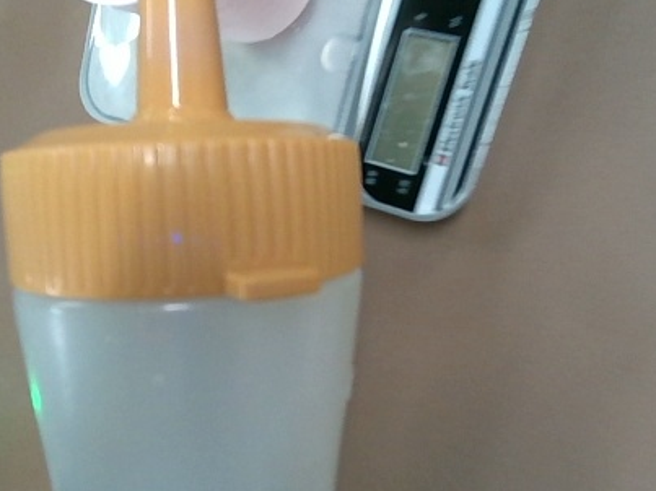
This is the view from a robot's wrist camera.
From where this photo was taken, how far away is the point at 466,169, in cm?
25.3
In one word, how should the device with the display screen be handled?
Gently
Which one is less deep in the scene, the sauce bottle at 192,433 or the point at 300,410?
sauce bottle at 192,433
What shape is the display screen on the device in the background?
The display screen is rectangular.
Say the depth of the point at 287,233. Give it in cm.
7.3
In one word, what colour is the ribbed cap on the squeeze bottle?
Orange
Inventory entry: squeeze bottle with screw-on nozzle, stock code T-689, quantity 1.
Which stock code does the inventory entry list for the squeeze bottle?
The stock code listed is T-689.
